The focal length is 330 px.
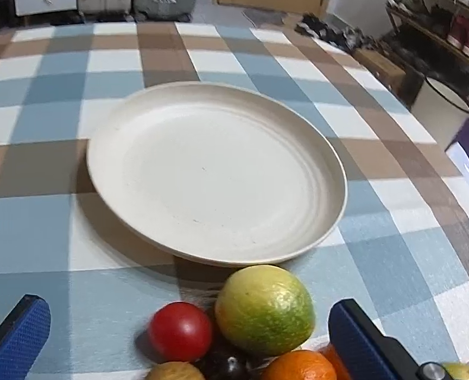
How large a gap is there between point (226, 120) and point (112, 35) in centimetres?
26.3

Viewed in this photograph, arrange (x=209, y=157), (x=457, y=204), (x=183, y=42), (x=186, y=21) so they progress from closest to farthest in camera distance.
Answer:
(x=209, y=157), (x=457, y=204), (x=183, y=42), (x=186, y=21)

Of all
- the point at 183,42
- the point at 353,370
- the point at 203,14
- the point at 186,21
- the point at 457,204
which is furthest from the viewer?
the point at 203,14

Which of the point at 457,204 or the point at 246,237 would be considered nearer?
the point at 246,237

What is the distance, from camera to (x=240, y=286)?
0.157 meters

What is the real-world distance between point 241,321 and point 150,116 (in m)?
0.200

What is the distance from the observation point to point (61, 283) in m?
0.173

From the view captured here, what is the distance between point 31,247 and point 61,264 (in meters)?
0.026

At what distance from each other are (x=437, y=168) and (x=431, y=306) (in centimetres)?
21.1

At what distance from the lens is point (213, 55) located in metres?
0.430

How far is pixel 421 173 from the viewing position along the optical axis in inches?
13.66

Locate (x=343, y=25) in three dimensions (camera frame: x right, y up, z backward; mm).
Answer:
(869, 1248, -2241)

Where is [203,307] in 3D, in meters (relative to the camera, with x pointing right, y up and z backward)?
(-0.017, -0.069, -0.187)

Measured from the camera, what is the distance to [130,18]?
62.81 inches

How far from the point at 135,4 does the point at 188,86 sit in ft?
5.364

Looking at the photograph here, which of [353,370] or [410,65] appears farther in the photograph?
[410,65]

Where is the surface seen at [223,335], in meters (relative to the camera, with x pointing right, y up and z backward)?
(-0.004, -0.075, -0.160)

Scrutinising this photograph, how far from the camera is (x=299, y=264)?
8.81 inches

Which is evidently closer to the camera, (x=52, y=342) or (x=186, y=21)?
(x=52, y=342)

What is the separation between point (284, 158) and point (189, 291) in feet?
0.500

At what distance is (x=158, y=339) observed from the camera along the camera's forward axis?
146 millimetres

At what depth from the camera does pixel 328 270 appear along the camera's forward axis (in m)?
0.225

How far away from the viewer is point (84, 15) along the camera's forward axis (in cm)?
150.7
